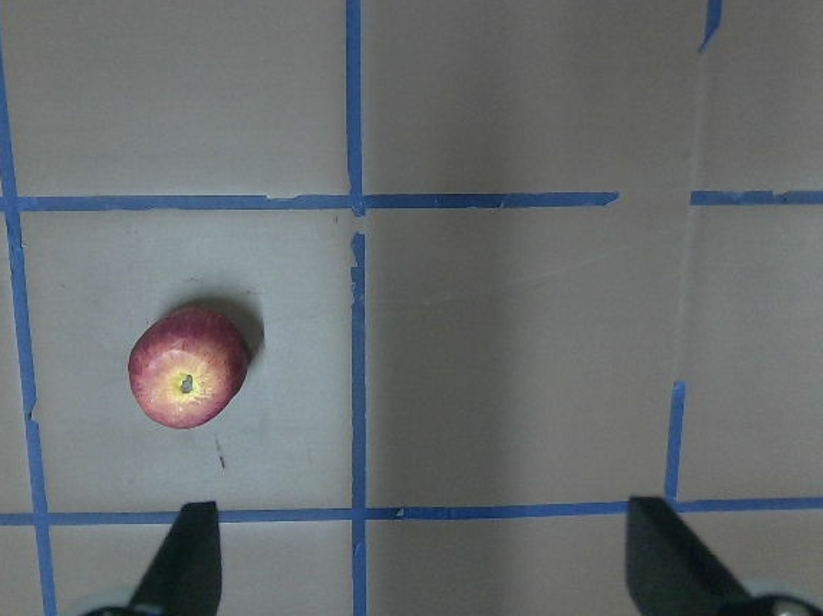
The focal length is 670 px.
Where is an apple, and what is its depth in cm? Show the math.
Pixel: (188, 361)
Edges: (143, 411), (231, 323)
Size in pixels = √((231 − 143)² + (411 − 323)²) = 124 px
Real size ≈ 7.8 cm
Depth = focal length × real size / size in pixels = 670 × 7.8 / 124 = 42.1 cm
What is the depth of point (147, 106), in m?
0.45
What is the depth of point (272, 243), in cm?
47.0
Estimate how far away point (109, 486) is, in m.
0.50
